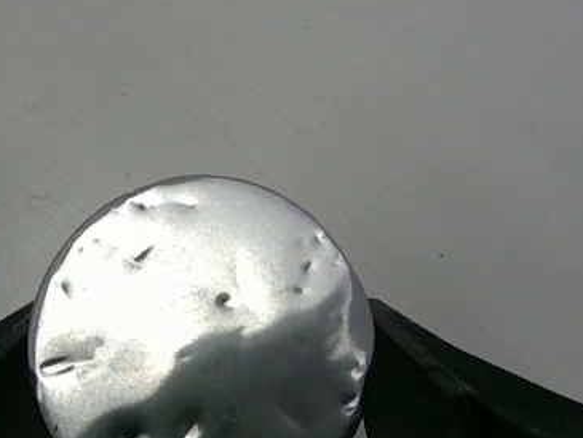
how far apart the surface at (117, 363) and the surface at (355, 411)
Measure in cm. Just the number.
3.8
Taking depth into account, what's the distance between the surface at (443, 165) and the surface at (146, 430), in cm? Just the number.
20.8
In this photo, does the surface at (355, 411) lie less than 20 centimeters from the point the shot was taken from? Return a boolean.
True
